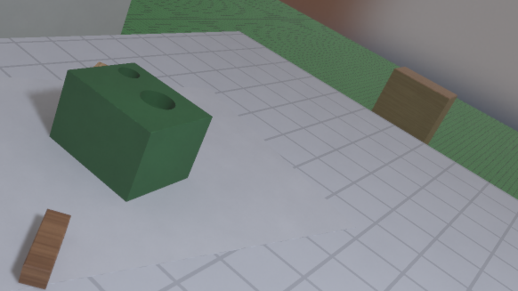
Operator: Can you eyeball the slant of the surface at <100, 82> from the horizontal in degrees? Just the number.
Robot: 0
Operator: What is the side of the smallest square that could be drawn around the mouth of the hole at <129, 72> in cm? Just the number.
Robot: 2
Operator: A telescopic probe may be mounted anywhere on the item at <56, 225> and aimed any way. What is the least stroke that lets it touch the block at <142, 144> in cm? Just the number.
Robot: 7
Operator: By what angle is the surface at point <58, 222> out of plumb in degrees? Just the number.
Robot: 90
